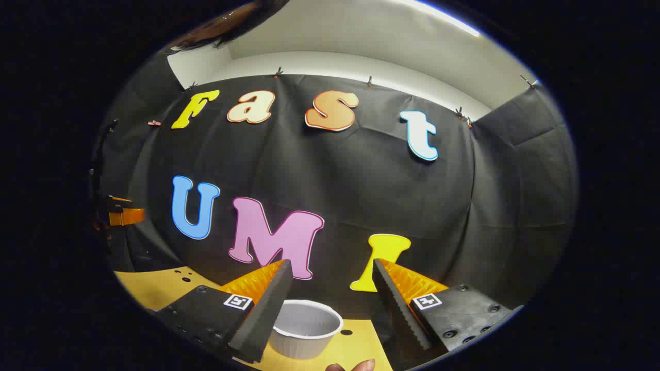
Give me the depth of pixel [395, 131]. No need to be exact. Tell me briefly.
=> 59 centimetres or so.
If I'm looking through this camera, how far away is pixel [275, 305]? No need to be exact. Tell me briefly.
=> It's roughly 8 centimetres from the lens.
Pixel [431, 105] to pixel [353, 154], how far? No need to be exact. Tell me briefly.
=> It's about 54 centimetres.
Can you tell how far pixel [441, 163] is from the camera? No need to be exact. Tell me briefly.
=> Approximately 57 centimetres.
